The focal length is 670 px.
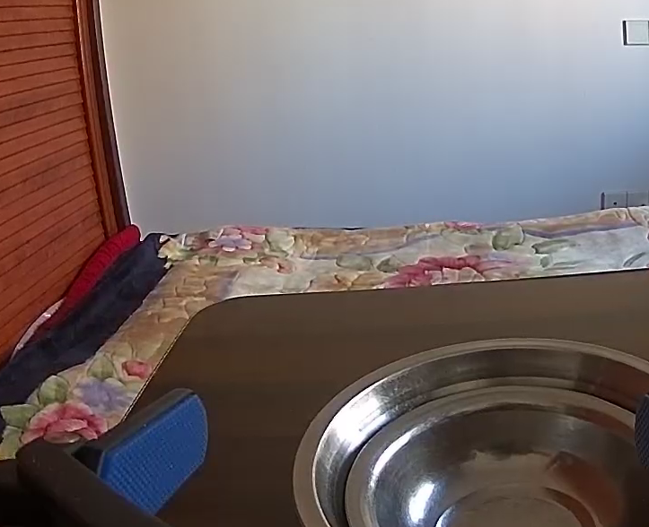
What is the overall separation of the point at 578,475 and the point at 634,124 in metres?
2.104

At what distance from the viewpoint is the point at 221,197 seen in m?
2.409

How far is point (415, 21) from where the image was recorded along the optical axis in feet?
6.872

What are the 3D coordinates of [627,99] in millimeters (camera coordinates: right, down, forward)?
(1009, -559, 2046)

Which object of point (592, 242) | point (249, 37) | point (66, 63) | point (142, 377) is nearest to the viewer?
point (142, 377)

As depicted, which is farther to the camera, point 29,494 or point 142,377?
point 142,377

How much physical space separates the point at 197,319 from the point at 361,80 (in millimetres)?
1744

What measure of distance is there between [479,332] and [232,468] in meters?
0.218

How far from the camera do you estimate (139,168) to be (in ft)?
7.955

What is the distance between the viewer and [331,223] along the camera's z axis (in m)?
2.368

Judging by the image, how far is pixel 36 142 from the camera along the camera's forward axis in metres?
1.131

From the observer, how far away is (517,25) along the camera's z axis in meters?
2.037

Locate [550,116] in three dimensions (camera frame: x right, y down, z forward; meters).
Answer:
(0.750, -0.497, 2.117)

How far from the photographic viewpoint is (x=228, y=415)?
43.8cm

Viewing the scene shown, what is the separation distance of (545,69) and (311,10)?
810mm

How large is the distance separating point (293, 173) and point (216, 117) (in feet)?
1.110

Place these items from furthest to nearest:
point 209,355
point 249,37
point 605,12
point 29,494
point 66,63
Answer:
point 249,37, point 605,12, point 66,63, point 209,355, point 29,494

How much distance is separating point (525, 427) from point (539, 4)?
2.039m

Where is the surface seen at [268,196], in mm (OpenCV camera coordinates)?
(-200, -236, 2378)

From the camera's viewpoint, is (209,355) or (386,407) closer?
(386,407)

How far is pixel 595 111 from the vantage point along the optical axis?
2.080m

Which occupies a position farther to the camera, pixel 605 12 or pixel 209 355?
pixel 605 12

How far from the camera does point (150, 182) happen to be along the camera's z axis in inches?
95.83
